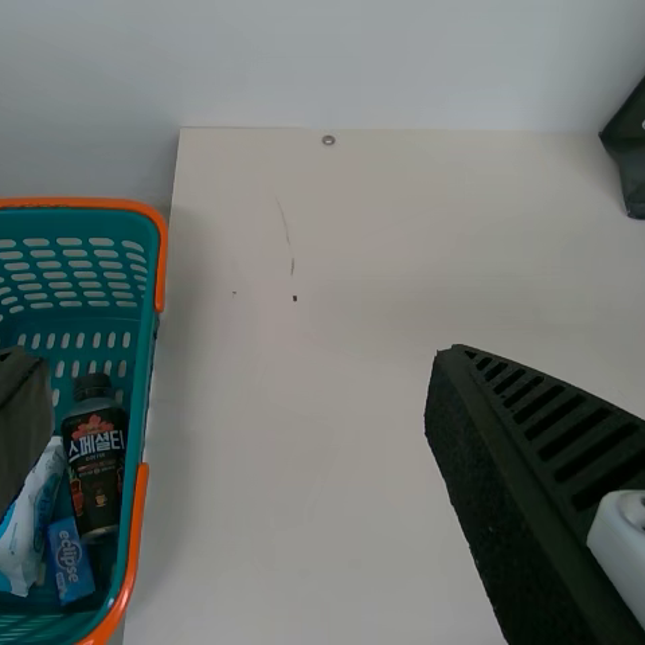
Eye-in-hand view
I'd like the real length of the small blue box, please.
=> ~7.5 cm
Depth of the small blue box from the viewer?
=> ~50.1 cm
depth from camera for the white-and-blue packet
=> ~48.4 cm
